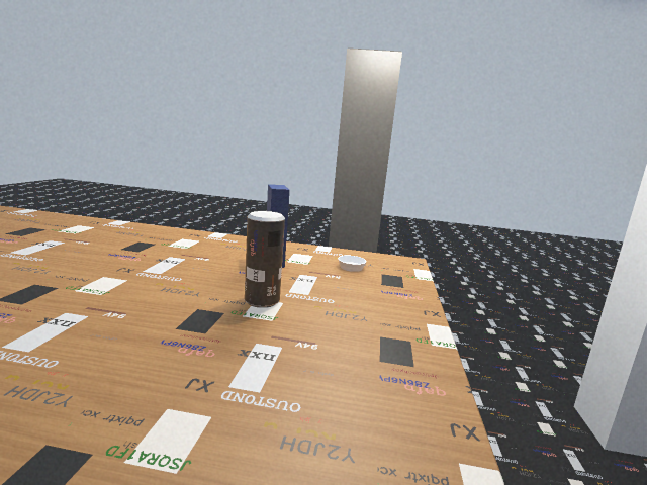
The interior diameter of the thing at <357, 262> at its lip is 54 mm.
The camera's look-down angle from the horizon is 15°.
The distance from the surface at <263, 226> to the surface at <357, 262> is 312 mm.
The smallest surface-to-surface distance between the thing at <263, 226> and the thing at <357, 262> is 190 mm.
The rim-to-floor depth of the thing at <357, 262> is 13 mm.
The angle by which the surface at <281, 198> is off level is 90°.
